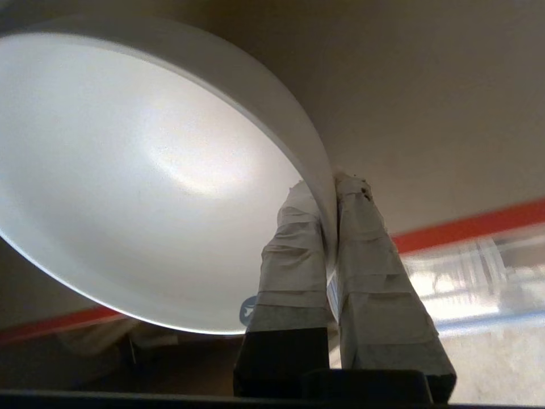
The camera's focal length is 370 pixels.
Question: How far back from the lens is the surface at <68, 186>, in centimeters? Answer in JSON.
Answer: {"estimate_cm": 15.1}

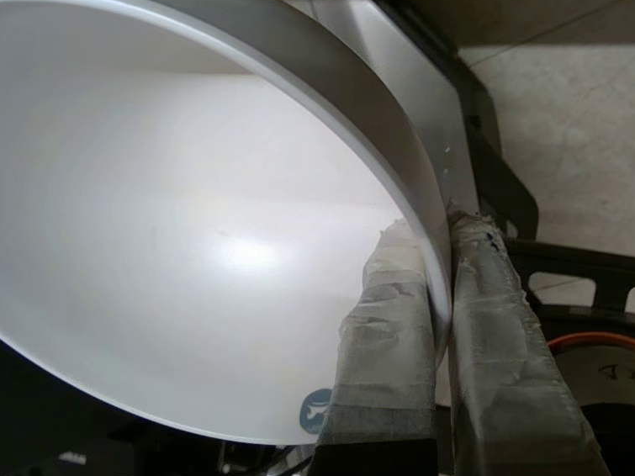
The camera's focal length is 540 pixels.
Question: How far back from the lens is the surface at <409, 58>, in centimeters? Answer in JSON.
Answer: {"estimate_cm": 44.8}

